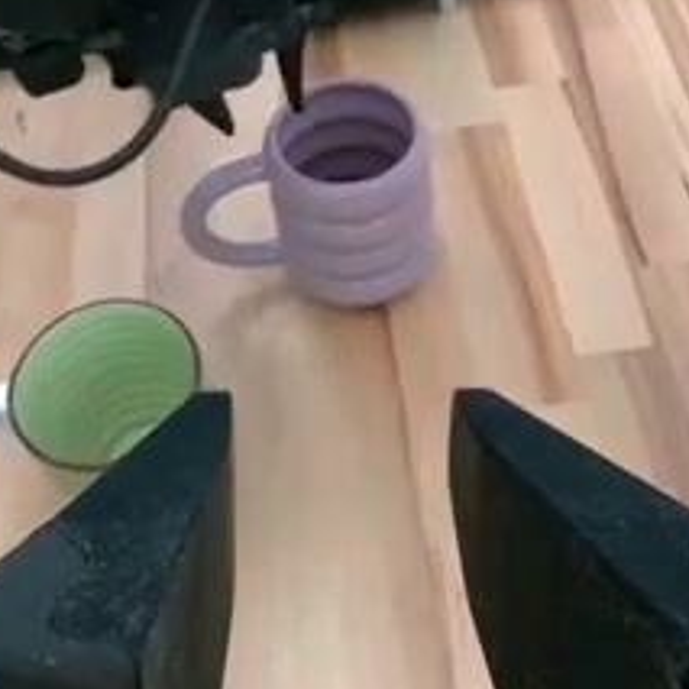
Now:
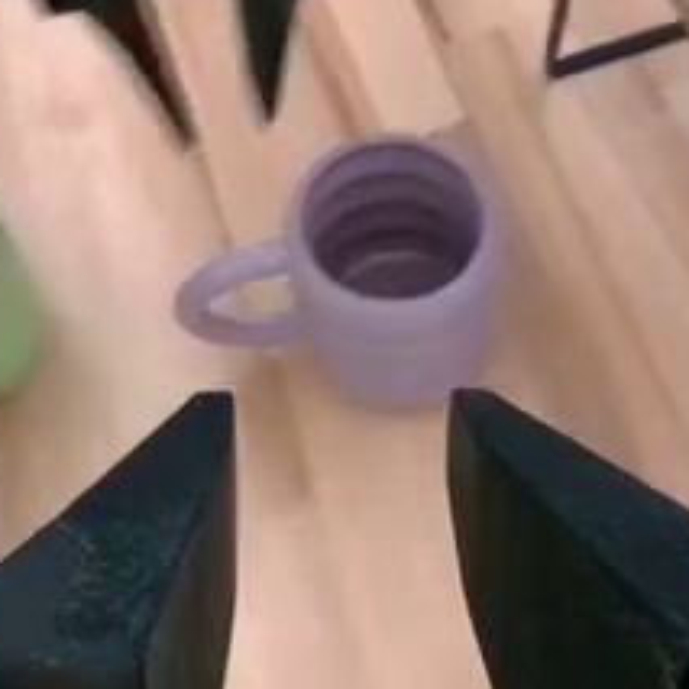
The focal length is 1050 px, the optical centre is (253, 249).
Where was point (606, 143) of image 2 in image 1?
out of view
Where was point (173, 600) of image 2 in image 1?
on the gripper
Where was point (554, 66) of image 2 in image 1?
out of view
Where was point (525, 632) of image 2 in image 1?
on the gripper
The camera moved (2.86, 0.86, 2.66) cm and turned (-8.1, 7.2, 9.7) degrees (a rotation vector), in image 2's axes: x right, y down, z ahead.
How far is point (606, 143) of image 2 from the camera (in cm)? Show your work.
In image 1: out of view, so can't triangulate
Depth by eye ≈ 52.5 cm
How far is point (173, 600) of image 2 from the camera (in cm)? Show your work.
In image 1: it moves with the camera, so can't triangulate
Depth by eye ≈ 6.6 cm
